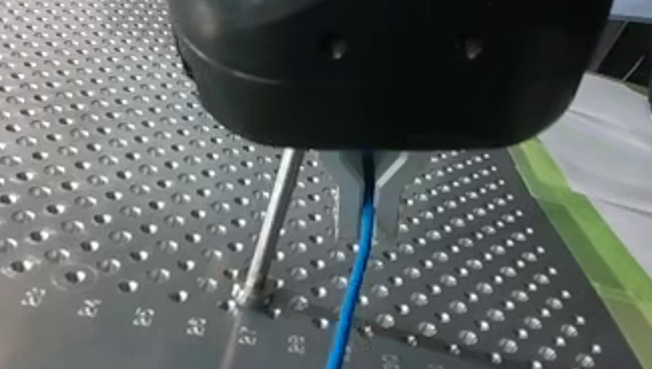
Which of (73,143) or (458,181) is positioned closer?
(73,143)

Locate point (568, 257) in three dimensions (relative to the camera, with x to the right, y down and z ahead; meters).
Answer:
(0.147, 0.044, 0.370)

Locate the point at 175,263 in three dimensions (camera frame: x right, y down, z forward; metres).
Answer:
(-0.065, 0.034, 0.261)

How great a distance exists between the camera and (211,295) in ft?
0.824

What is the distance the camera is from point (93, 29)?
0.456 metres

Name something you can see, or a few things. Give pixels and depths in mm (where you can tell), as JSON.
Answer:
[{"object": "plain post", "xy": [273, 227], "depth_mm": 240}, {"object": "tabletop", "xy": [41, 137], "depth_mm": 314}, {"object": "blue cable", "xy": [346, 305]}]

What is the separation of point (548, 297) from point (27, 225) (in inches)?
10.14

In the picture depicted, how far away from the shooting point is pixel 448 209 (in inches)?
14.84

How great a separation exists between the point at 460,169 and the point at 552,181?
85 millimetres

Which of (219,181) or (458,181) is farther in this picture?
(458,181)

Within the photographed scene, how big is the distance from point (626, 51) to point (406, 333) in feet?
4.004

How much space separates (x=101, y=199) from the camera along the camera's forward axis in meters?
0.284

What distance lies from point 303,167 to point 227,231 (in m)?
0.091

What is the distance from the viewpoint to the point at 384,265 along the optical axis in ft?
1.005

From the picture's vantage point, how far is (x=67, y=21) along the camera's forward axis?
0.457 m

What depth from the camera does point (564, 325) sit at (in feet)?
1.012

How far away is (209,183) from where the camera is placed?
1.059ft

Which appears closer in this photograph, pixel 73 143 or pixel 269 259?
pixel 269 259
